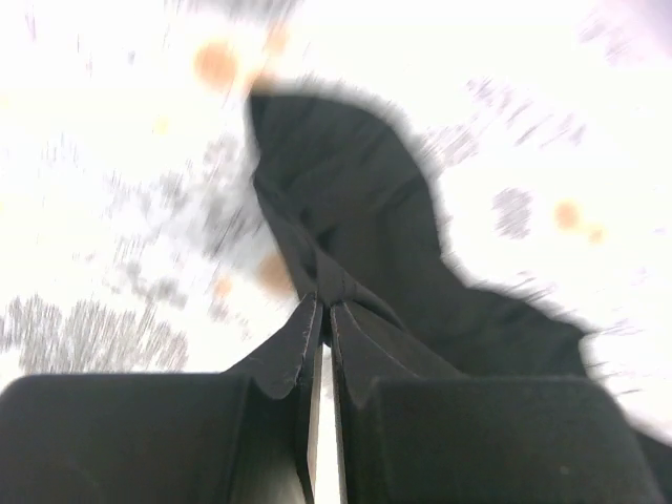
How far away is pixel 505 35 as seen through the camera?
381 millimetres

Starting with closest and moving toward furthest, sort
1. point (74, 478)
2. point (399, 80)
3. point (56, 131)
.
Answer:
point (74, 478) < point (56, 131) < point (399, 80)

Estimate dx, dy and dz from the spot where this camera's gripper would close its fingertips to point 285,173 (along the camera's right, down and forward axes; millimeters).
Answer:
(-34, -86, 194)

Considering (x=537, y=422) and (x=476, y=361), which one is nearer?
(x=537, y=422)

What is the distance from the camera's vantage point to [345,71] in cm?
35.7

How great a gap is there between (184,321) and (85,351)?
0.083m

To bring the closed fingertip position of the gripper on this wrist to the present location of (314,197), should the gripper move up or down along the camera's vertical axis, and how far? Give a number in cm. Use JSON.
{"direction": "up", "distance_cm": 6.7}

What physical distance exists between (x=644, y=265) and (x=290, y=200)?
38.1cm

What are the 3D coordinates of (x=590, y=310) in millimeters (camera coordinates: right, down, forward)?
(273, 56, 423)

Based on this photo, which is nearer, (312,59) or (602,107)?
(312,59)

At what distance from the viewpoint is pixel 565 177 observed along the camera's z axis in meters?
0.405

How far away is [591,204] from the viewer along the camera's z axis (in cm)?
41.3

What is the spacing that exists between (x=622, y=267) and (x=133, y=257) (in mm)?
476

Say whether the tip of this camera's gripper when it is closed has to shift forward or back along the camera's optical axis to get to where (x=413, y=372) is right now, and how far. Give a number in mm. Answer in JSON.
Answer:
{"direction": "back", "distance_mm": 66}

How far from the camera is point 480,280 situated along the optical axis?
39.7 cm

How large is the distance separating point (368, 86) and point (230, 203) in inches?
6.23

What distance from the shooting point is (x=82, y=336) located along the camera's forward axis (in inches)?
13.24

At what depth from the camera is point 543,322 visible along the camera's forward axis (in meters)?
0.408

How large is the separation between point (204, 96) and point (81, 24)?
10.5 centimetres

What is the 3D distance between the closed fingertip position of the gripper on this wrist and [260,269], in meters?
0.217

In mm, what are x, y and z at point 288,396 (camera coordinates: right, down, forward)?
(-7, 23, 68)

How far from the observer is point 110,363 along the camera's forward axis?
34.2 cm

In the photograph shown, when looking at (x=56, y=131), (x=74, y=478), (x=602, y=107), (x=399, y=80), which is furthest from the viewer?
(x=602, y=107)

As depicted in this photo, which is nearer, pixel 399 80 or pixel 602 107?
pixel 399 80

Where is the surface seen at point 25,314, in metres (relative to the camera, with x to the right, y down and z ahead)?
(-0.243, 0.047, 0.327)

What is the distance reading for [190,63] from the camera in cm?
33.4

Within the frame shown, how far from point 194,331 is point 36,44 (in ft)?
0.838
